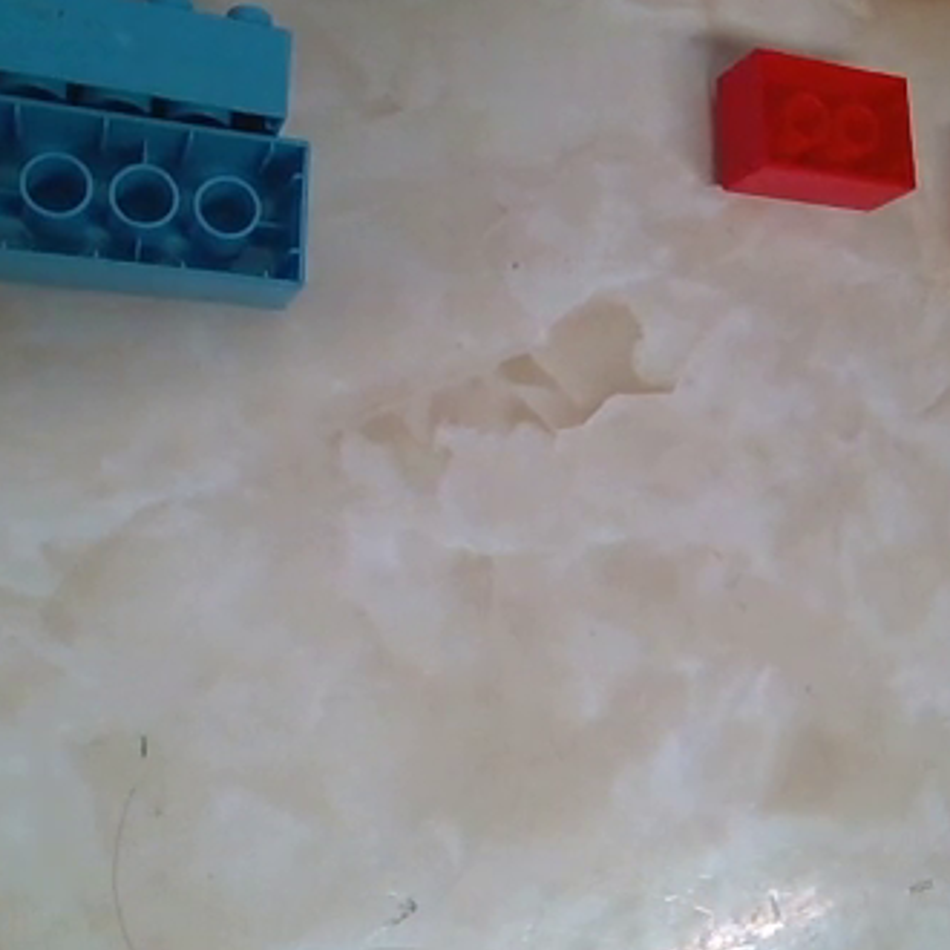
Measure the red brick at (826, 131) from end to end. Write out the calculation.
Physical size: about 5.3 cm
Edge pixels: (711, 116), (911, 143)
Apparent size = sqrt((911 - 711)^2 + (143 - 116)^2) = 202 px
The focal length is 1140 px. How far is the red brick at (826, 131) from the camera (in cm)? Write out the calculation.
Distance from the camera = focal length * physical size / apparent size = 1140 * 5.3 / 202 = 29.9 cm
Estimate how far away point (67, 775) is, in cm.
21.7
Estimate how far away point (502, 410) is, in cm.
26.5
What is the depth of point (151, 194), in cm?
22.5
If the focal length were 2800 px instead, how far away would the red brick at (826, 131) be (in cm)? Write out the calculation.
Distance from the camera = focal length * physical size / apparent size = 2800 * 5.3 / 202 = 73.5 cm
